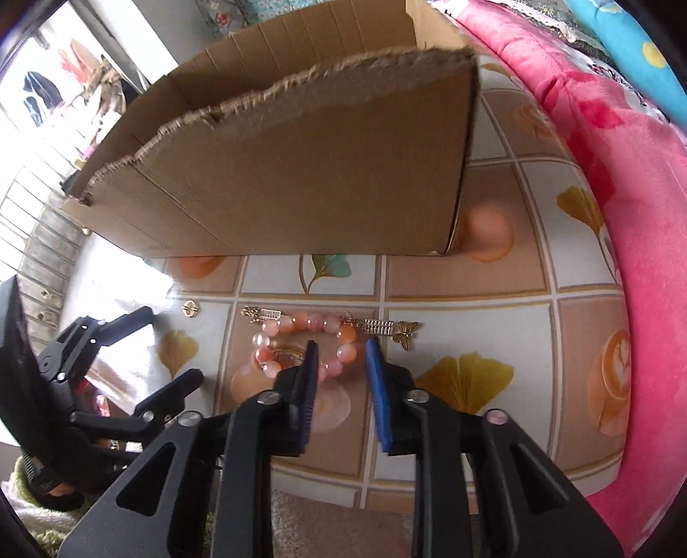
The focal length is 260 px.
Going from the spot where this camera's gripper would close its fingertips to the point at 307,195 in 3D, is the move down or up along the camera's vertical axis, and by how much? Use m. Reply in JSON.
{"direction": "up", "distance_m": 0.074}

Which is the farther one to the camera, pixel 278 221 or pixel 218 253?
pixel 218 253

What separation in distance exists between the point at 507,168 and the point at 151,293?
309mm

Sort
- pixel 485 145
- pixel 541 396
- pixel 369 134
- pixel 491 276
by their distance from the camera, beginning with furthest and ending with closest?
pixel 485 145, pixel 491 276, pixel 541 396, pixel 369 134

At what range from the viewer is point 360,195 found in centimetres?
10.3

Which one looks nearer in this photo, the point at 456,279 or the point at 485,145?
the point at 456,279

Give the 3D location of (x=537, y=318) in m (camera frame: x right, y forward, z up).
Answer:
(0.103, 0.108, -0.018)

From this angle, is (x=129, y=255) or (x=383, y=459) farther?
(x=129, y=255)

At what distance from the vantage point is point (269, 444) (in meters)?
0.063

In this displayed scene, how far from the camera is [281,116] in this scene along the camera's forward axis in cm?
6.7

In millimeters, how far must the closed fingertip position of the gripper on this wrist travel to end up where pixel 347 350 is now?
8

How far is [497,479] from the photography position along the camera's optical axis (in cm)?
4.3

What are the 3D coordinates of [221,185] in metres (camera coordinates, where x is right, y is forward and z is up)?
(-0.052, 0.103, 0.043)

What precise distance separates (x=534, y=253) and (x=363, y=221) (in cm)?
10.0

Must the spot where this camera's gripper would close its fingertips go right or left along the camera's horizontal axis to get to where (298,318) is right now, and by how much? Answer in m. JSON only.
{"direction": "left", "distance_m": 0.025}

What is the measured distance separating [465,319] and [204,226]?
158 mm

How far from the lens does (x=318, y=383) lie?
13.5cm

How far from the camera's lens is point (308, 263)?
16.4cm

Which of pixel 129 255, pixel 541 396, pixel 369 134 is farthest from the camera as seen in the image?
pixel 129 255

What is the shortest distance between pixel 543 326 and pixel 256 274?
17.7 centimetres

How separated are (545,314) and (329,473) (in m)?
0.142

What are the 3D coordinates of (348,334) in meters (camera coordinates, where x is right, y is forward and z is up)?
(0.005, 0.140, -0.027)

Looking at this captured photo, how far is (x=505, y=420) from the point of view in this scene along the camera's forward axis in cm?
6.1

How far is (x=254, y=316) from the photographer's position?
0.161 metres

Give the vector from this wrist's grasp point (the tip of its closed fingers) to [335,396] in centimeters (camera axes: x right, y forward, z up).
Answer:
(-0.3, 0.1, -2.3)

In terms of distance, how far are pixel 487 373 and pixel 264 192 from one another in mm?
136

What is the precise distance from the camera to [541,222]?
12.2 centimetres
